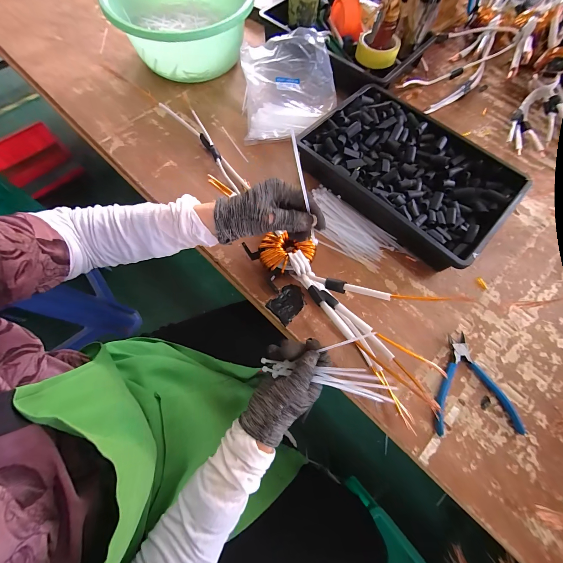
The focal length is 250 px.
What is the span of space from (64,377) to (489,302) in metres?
0.60

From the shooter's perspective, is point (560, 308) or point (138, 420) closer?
point (138, 420)

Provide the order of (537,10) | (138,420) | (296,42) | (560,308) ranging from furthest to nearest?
(537,10) → (296,42) → (560,308) → (138,420)

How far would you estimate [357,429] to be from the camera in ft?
3.15

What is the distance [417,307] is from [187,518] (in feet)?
1.39

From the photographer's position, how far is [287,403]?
292 millimetres

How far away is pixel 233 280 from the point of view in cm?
44.4

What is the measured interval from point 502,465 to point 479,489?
0.05m

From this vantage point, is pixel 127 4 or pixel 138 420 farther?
pixel 127 4

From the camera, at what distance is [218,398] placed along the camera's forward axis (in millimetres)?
448

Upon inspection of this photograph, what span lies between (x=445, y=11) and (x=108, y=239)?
3.467 feet

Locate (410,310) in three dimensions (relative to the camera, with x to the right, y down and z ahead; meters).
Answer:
(0.215, 0.049, 0.421)

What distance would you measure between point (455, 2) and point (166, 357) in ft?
3.86

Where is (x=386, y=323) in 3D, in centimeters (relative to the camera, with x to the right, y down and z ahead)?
(17.4, 6.9, 41.6)

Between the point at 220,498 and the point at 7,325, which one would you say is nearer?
the point at 7,325

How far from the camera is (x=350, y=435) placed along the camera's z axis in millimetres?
959

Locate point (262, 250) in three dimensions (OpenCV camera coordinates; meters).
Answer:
(-0.032, -0.050, 0.411)

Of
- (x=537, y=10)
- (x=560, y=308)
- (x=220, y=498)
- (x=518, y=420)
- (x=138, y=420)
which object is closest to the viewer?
(x=220, y=498)

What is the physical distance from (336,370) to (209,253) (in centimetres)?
28.4

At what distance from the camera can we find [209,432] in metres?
0.41

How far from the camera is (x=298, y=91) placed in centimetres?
54.5

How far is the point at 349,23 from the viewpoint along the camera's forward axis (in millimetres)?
634

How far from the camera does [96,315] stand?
96.1 cm
